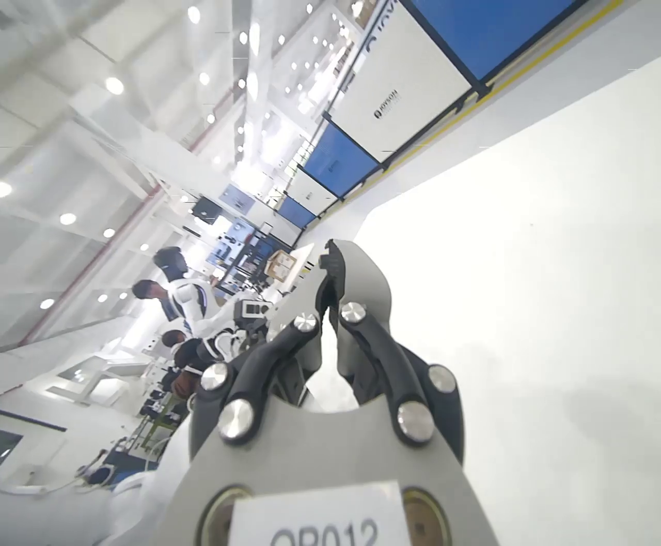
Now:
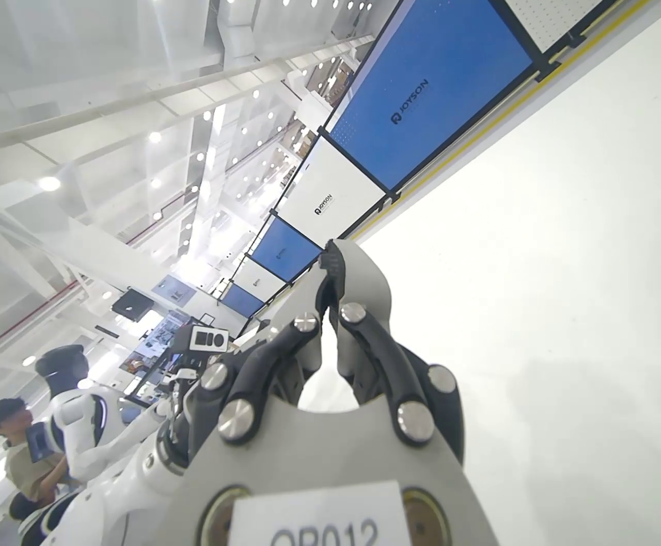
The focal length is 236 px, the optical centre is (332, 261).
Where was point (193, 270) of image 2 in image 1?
[250, 179]
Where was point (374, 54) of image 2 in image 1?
out of view
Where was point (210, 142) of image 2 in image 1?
[253, 15]
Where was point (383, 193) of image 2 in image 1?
[468, 85]
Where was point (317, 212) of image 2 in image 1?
[377, 115]
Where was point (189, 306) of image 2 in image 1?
[250, 215]
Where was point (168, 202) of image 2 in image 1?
[219, 101]
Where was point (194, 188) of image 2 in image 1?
[241, 82]
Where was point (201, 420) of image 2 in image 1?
on the gripper
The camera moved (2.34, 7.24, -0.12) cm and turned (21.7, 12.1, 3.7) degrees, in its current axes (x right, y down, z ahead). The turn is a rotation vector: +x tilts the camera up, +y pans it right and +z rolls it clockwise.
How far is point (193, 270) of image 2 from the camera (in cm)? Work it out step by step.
In image 1: (250, 179)
Lens distortion: small
Corrected for the turn = (250, 179) rotated by (-21.7, -12.1, -3.7) degrees = (192, 276)
Disparity in y = 276 - 270 = 6 px, too small to triangulate
Depth ~ 618.0 cm
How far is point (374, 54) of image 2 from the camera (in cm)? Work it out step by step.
In image 1: out of view, so can't triangulate
Depth ~ 180.6 cm
